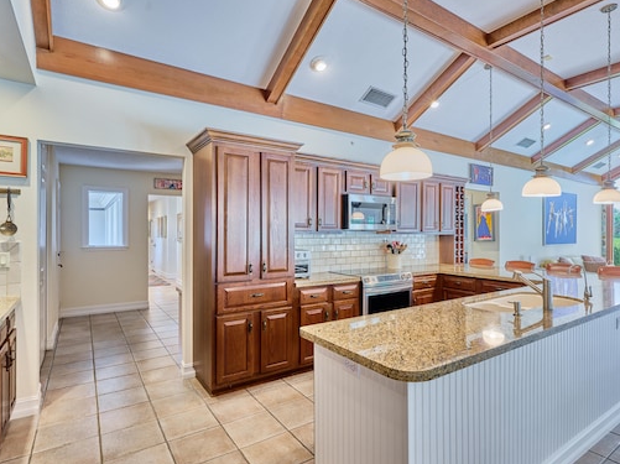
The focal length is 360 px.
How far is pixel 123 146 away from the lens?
3.19 m

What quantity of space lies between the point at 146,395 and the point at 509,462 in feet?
9.09

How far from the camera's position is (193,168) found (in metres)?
3.50

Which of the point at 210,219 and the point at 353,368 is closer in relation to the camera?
the point at 353,368

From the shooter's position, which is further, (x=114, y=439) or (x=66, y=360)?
(x=66, y=360)

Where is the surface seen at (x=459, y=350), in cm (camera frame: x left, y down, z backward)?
(-61, 49, -146)

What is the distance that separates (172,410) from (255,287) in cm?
119

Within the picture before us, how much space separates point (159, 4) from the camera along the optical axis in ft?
9.28

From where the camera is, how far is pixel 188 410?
2839mm

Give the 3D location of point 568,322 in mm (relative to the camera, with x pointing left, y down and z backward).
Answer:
(-1386, 487, -1943)

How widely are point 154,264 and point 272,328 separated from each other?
948cm

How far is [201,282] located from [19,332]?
4.62 feet

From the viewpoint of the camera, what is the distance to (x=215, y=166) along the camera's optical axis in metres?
3.06

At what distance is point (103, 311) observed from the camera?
6.01 metres

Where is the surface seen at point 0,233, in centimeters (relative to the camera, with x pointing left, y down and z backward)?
(236, 1, -268)

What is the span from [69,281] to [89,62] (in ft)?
13.4

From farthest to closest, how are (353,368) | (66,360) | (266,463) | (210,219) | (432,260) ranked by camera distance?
(432,260) → (66,360) → (210,219) → (266,463) → (353,368)

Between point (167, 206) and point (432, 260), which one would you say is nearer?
point (432, 260)

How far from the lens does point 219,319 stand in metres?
3.06

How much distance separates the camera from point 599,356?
2.42 meters

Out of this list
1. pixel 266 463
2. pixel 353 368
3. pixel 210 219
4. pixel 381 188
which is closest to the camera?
pixel 353 368

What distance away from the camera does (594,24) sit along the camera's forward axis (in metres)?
3.83

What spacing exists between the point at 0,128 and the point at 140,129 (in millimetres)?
996
